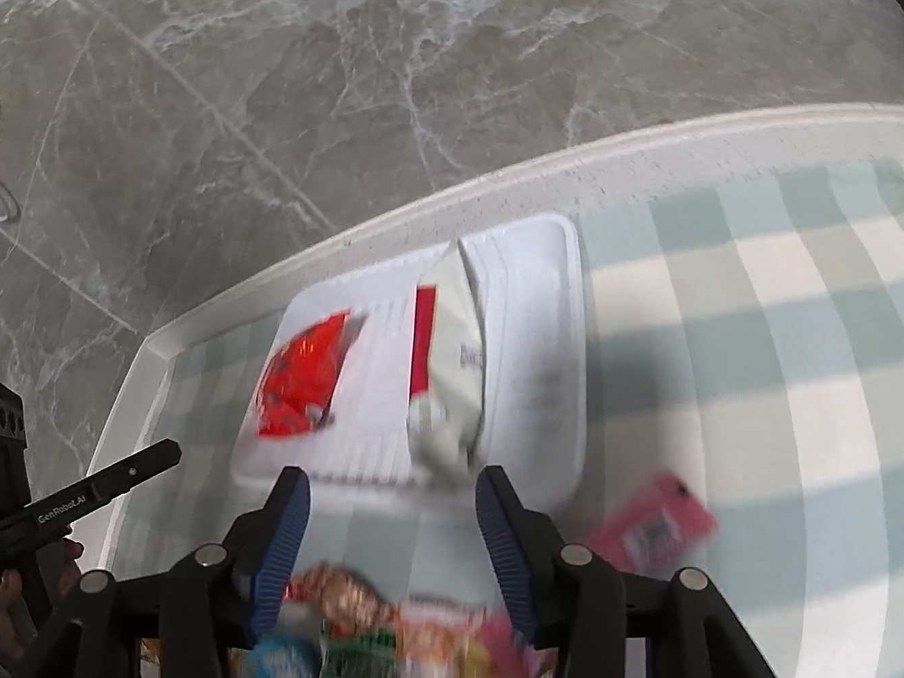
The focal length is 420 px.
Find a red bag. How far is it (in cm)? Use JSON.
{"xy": [296, 387], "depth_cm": 31.1}
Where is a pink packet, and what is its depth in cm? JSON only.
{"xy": [663, 522], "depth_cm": 13.6}
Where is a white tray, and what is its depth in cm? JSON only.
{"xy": [527, 267], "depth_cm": 27.4}
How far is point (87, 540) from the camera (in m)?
0.465
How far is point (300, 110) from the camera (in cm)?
24.9
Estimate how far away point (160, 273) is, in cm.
45.2
